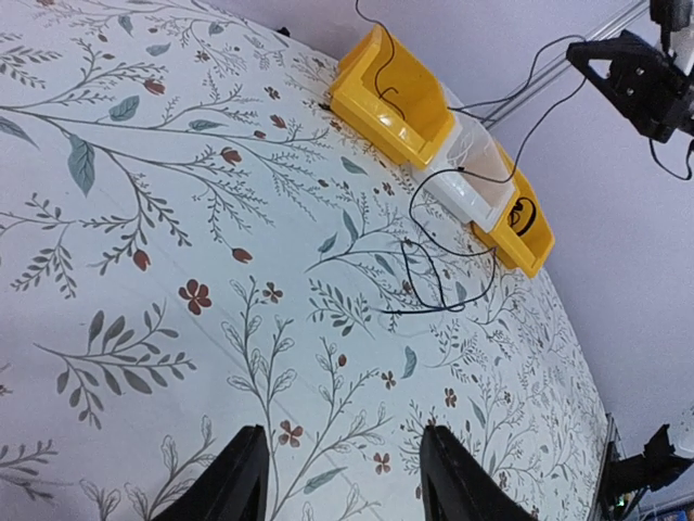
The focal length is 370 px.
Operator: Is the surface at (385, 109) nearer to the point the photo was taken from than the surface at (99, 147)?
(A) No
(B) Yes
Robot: (A) No
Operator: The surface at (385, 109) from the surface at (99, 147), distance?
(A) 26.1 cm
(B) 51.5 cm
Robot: (A) 26.1 cm
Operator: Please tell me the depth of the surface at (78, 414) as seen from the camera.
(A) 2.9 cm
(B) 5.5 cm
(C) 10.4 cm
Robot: (C) 10.4 cm
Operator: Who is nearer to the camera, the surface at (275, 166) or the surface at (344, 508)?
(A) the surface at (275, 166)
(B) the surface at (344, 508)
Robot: (B) the surface at (344, 508)
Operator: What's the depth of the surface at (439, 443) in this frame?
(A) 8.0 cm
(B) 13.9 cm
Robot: (A) 8.0 cm
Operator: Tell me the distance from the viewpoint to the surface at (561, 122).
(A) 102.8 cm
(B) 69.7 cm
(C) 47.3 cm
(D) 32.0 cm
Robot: (B) 69.7 cm
